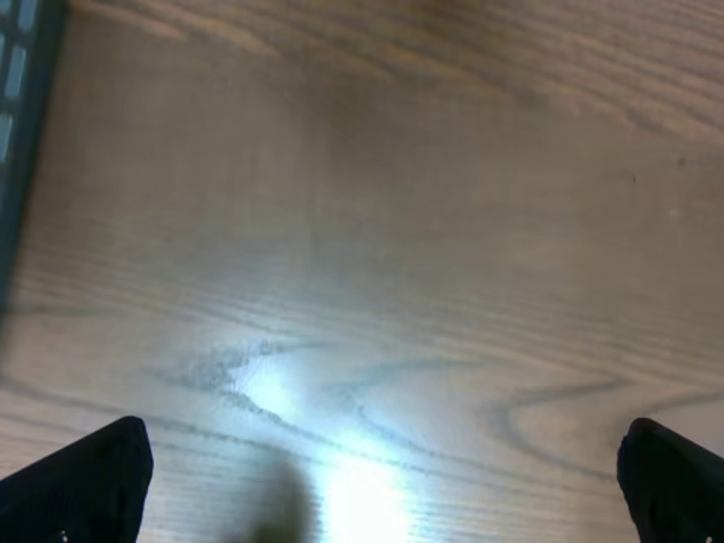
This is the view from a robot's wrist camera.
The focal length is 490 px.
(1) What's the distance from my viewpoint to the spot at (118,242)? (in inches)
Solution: The depth is 12.7 in.
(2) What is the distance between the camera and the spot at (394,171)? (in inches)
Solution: The depth is 12.9 in.
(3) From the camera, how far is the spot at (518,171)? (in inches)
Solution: 13.1 in, roughly.
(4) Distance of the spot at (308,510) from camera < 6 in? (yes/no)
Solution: No
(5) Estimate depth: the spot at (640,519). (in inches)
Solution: Close to 3.4 in.
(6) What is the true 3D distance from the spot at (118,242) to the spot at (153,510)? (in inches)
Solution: Just about 7.3 in.
